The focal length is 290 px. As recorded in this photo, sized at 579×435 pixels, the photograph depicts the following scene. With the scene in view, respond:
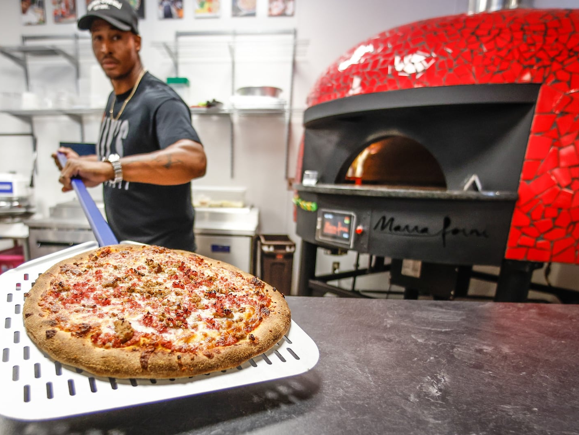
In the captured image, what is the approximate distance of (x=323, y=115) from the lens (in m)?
1.63

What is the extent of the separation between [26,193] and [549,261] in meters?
3.99

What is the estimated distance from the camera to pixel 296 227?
74.7 inches

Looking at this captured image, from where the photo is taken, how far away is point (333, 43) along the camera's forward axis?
2.84 m

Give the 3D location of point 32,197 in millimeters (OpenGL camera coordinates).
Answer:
(-2796, 220, -3084)

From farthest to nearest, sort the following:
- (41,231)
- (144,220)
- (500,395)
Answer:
(41,231) > (144,220) > (500,395)

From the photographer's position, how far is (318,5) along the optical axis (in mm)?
2775

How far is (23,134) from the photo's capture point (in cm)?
302

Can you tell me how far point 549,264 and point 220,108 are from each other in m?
3.04

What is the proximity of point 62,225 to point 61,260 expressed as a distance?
2.32 m

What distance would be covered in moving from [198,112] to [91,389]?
267 cm

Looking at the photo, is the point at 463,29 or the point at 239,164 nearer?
the point at 463,29

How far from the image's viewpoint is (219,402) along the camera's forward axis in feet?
1.42

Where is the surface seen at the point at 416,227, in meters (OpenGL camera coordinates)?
(0.59, -0.05, -1.36)

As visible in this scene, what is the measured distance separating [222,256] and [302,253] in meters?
1.01

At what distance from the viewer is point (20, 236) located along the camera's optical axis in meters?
2.59

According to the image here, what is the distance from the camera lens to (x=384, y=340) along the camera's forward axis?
0.65 meters

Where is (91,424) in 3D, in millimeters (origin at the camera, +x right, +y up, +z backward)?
(-264, -275, -379)

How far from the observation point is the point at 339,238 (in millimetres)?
1549

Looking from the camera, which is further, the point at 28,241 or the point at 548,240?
the point at 28,241

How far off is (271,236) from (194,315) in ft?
7.18

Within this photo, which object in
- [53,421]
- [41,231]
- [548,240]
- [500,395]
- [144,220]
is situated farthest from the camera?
[41,231]

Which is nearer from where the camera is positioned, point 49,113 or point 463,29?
point 463,29
